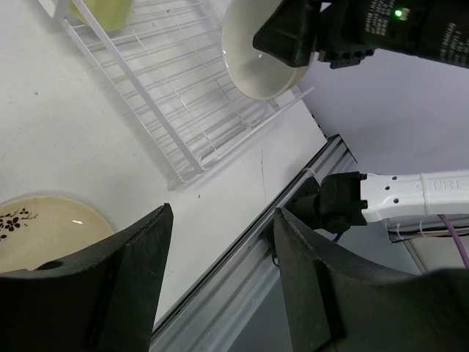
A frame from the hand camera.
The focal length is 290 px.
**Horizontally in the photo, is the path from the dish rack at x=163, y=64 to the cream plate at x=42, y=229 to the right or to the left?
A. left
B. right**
A

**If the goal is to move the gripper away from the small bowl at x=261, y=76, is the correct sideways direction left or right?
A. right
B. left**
B

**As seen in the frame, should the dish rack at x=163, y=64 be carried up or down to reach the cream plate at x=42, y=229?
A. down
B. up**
A

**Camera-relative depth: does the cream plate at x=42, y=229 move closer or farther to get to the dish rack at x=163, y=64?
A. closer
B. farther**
B

